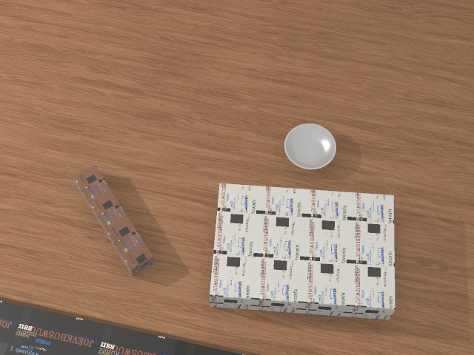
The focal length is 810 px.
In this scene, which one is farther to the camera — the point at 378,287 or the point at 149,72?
the point at 149,72

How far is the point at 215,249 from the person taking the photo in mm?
1338

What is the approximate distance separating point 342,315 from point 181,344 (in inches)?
37.08

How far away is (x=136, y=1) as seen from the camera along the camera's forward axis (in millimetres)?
1632

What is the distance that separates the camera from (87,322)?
2226mm

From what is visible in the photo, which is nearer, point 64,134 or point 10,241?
point 10,241

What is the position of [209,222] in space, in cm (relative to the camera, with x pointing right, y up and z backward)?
(-4.9, -8.0, -142.5)

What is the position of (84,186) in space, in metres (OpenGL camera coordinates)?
(-0.266, -0.016, -1.413)

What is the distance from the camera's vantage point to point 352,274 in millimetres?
1322

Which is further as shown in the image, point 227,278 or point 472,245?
point 472,245

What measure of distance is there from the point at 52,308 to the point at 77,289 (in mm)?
51

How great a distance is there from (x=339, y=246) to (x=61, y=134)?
1.826ft

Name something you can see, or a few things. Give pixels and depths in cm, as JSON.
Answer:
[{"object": "bowl", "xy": [309, 146], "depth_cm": 148.8}]

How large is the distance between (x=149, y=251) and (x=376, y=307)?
1.271ft

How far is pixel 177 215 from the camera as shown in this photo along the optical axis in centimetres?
143.0

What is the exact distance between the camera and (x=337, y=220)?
1.36m

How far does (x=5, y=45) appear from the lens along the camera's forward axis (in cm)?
158.2

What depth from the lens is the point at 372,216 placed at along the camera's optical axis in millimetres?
1367
